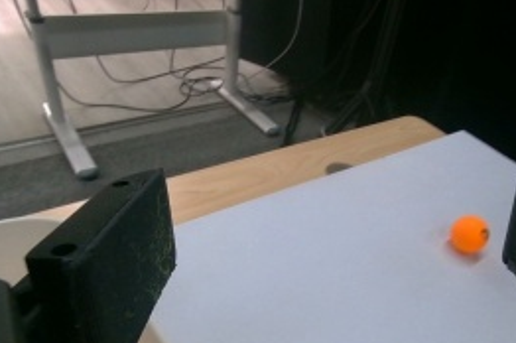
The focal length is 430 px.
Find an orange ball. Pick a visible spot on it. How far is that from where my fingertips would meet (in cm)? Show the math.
Where the fingertips would meet: at (331, 212), depth ≈ 10.8 cm
Orange ball: at (471, 229), depth ≈ 44.5 cm
Forward = object depth - fingertip depth = 44.5 - 10.8 = 33.7 cm
Right of the fingertips ≈ 16.1 cm
Down from the fingertips ≈ 0.3 cm
Distance = √(forward² + right² + down²) = √(33.7² + 16.1² + 0.3²) = 37.3 cm
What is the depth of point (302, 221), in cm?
46.2
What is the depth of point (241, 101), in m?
2.036
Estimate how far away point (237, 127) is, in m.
1.931
